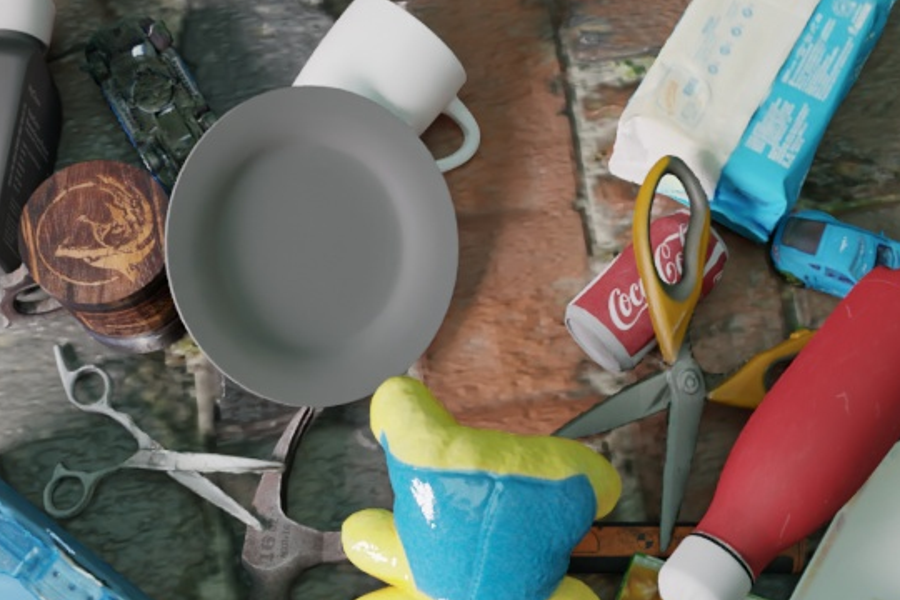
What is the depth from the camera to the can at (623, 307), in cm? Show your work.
Edge pixels: (712, 231), (587, 356)
Actual size across the view ≈ 10.5 cm
Size in the image = √((712 − 587)² + (356 − 231)²) = 177 px
Focal length ≈ 1530 px
Depth = focal length × actual size / size in the image = 1530 × 10.5 / 177 = 90.8 cm
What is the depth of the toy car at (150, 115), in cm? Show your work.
Edge pixels: (89, 39), (175, 181)
Actual size across the view ≈ 9.9 cm
Size in the image = √((175 − 89)² + (181 − 39)²) = 166 px
Depth = focal length × actual size / size in the image = 1530 × 9.9 / 166 = 91.2 cm
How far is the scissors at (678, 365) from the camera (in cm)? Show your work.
Edge pixels: (676, 156), (658, 552)
Actual size across the view ≈ 22.5 cm
Size in the image = √((676 − 658)² + (552 − 156)²) = 396 px
Depth = focal length × actual size / size in the image = 1530 × 22.5 / 396 = 86.9 cm
